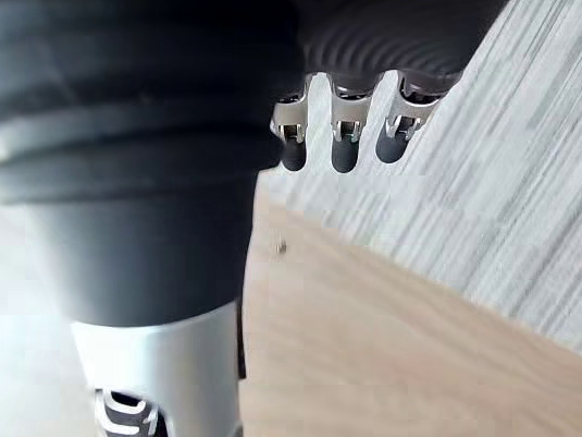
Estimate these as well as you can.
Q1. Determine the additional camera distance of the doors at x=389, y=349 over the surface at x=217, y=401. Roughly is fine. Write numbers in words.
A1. Two hundred forty-six millimetres

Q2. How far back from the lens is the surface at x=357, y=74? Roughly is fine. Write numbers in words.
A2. Eighty-seven millimetres

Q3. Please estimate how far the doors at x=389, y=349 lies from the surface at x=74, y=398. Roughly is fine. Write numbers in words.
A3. Two hundred sixty-six millimetres

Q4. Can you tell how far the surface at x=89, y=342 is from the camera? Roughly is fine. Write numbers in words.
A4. Fifty-eight millimetres

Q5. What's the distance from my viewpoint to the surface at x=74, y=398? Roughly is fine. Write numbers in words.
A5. Two hundred twenty-six millimetres

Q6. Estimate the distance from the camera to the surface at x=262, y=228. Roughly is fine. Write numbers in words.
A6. Two hundred seventy millimetres

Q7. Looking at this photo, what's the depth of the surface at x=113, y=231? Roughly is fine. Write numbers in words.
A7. Fifty-three millimetres

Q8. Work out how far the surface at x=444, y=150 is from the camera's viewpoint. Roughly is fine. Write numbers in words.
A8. Eight hundred sixty-seven millimetres

